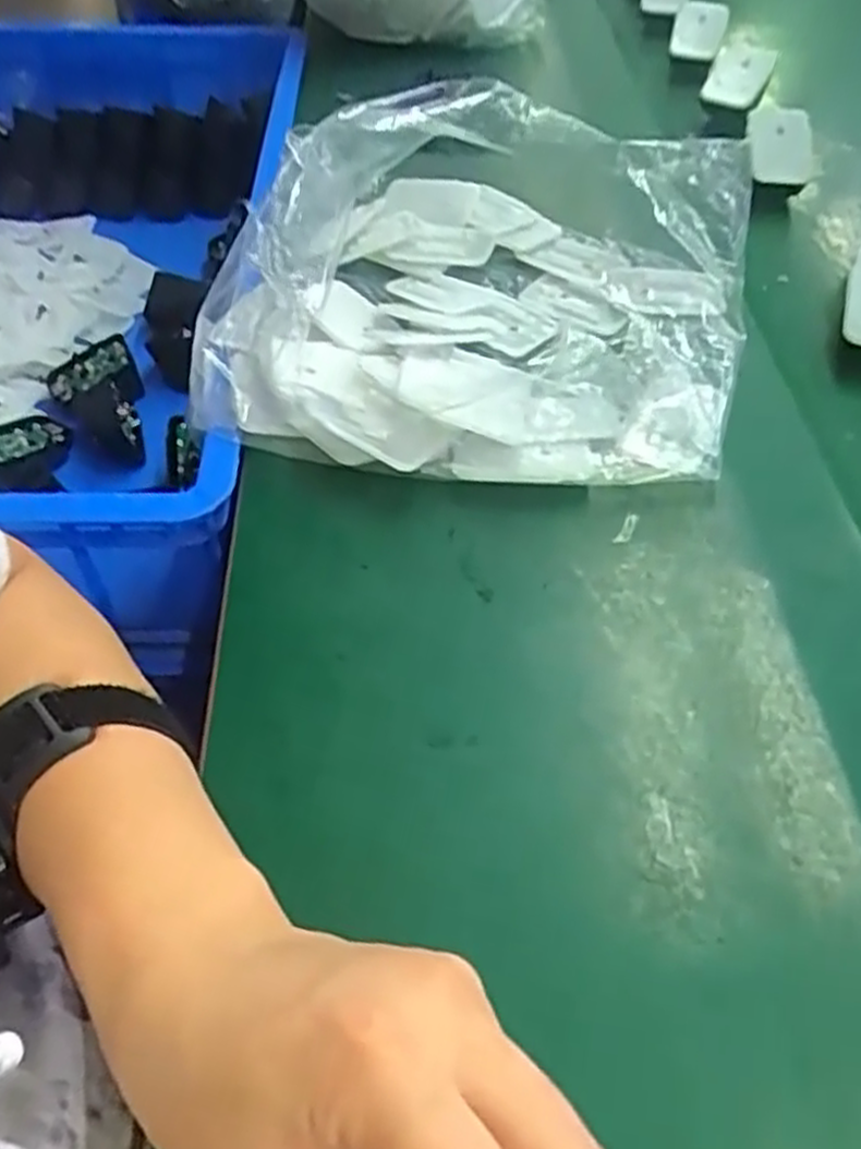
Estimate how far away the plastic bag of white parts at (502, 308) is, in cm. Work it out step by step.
Opposite edges: (202, 305), (743, 301)
Real span ≈ 30.2 cm
Apparent span = sqrt((743 - 202)^2 + (305 - 301)^2) = 541 px
Focal length ≈ 840 px
Depth = focal length * real span / apparent span = 840 * 30.2 / 541 = 46.9 cm
